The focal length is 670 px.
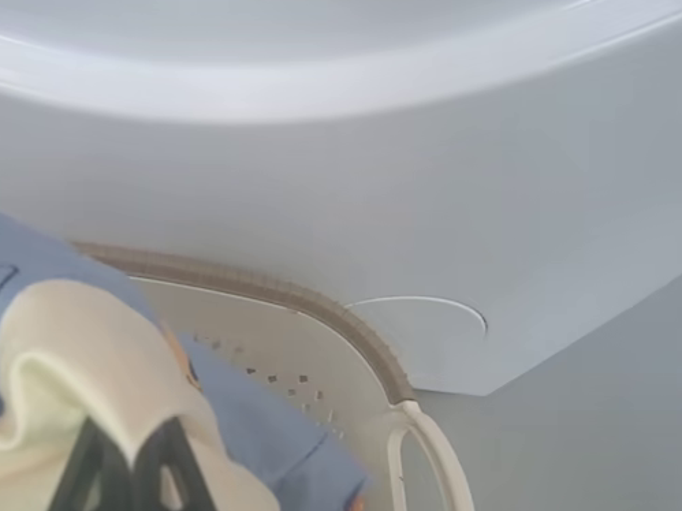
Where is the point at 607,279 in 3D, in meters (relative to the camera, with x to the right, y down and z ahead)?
(0.126, 0.013, 0.374)

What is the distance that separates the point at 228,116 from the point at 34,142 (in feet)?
0.24

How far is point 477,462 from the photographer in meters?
0.47

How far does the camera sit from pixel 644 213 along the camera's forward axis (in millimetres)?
323

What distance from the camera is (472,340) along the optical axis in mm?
424

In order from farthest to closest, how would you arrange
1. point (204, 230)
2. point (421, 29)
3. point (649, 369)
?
point (649, 369) > point (204, 230) > point (421, 29)

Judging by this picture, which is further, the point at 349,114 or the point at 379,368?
the point at 379,368

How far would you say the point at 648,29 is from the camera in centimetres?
23.3

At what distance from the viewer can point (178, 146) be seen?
0.25 metres

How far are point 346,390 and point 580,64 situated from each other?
17.2 cm

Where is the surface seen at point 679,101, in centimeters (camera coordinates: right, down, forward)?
(10.9, -5.1, 26.3)

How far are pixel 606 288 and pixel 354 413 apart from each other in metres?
0.14

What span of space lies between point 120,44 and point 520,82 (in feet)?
0.43

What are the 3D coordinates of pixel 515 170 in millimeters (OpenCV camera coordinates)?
(64, -32, 286)

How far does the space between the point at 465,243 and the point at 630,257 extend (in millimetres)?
81

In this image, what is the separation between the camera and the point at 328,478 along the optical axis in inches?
7.27

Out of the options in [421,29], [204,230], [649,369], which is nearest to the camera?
[421,29]

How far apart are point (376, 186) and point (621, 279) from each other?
0.510 ft

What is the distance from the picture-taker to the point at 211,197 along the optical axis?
27.7cm

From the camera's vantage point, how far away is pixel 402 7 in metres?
0.23

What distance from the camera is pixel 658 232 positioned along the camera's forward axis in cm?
33.8

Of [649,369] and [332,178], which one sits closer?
[332,178]

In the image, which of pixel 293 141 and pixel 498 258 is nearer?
pixel 293 141
